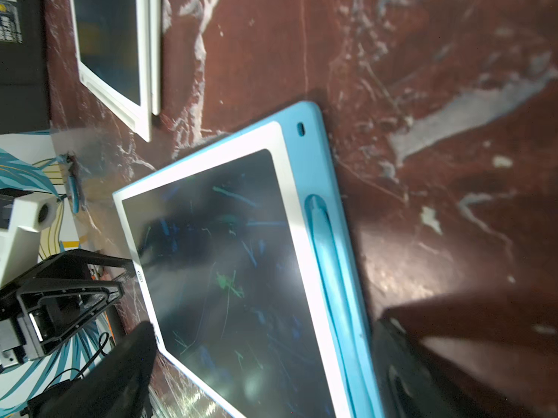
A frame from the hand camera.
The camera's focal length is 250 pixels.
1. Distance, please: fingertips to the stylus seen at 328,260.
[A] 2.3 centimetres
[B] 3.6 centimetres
B
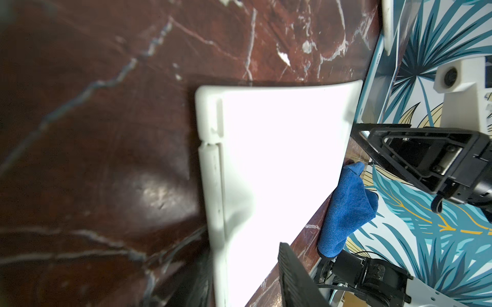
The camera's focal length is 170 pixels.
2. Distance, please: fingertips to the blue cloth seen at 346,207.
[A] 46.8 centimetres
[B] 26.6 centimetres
B
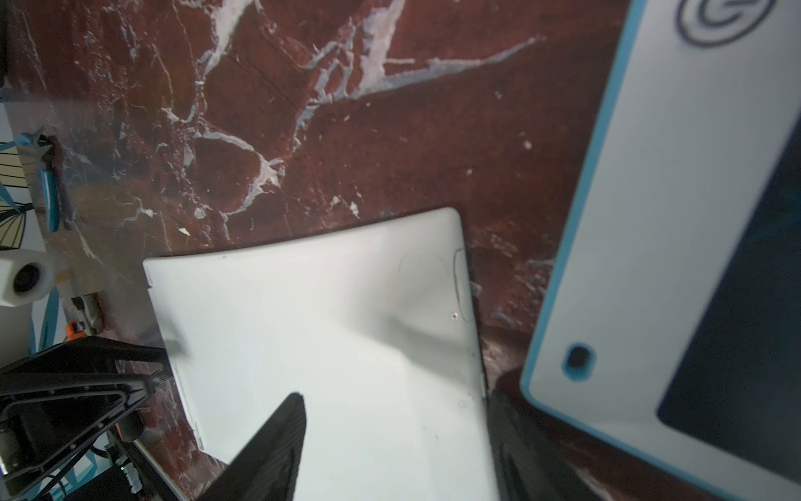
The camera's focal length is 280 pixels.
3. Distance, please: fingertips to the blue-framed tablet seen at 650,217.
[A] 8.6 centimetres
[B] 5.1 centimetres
A
